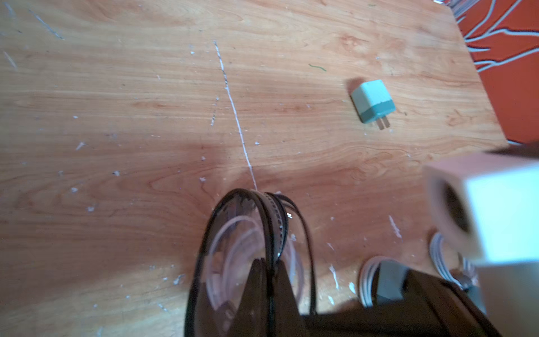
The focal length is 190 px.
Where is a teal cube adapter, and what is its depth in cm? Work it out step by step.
Position in the image: (371, 98)
Endpoints: (355, 107), (388, 93)
Span in pixels = √((388 − 355)² + (107 − 93)²) = 36 px
Physical span ≈ 4.5 cm
Distance = focal length × physical span ÷ span in pixels = 190 × 4.5 ÷ 36 = 23.8 cm
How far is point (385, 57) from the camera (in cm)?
31.3
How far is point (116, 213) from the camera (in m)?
0.142
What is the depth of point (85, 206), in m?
0.137
